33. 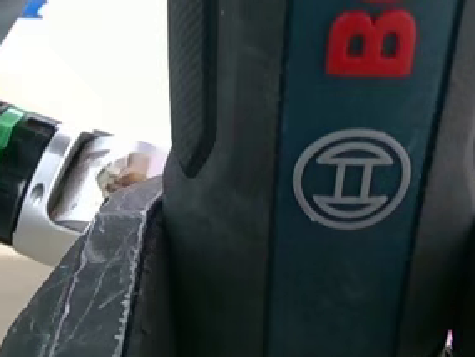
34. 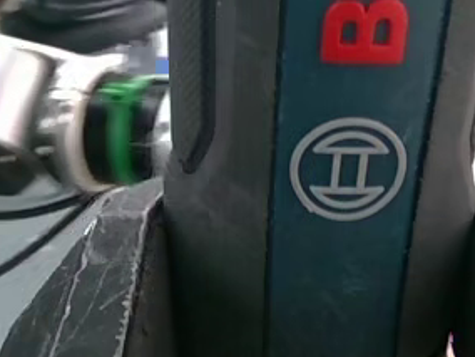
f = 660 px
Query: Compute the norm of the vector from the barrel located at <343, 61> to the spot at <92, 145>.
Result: 25.1 cm.
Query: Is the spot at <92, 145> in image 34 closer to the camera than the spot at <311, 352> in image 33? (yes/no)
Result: No.
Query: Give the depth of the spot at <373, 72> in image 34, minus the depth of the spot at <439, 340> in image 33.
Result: -2.2 cm.
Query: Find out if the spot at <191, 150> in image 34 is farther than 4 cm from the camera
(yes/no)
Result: Yes.
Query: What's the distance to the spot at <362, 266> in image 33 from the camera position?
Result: 7.0 cm.
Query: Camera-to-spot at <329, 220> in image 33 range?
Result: 6.6 cm.
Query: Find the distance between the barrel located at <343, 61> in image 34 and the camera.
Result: 6.0 cm.
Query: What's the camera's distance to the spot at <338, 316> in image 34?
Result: 7.4 cm.
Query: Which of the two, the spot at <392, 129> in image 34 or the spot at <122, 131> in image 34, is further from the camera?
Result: The spot at <122, 131> in image 34.
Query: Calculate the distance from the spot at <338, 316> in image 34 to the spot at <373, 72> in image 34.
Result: 2.8 cm.
